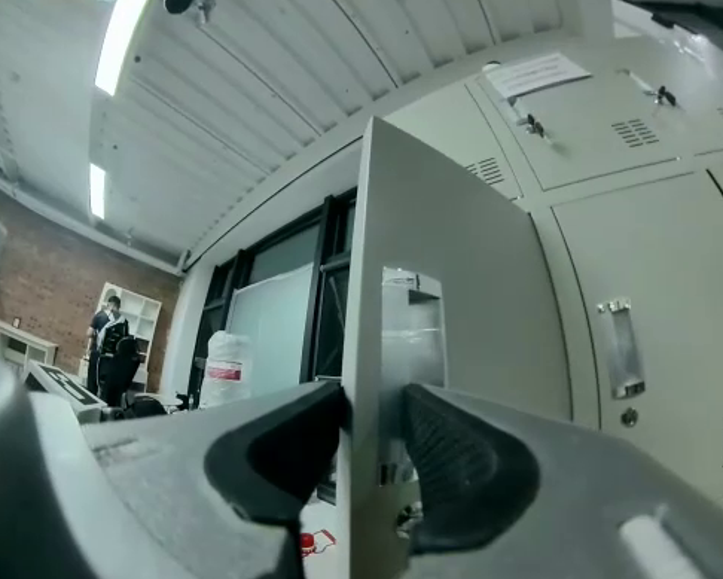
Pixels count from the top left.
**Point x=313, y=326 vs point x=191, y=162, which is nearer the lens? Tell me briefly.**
Point x=313, y=326 is in front.

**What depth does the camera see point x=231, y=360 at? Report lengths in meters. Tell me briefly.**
1.16 m, roughly.

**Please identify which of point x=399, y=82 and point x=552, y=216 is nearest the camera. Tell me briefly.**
Point x=552, y=216 is nearer.

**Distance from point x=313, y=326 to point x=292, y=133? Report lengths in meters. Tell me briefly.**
They're about 1.60 m apart.

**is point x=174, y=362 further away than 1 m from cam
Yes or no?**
yes

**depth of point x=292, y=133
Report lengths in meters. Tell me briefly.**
Point x=292, y=133 sits about 1.62 m away.

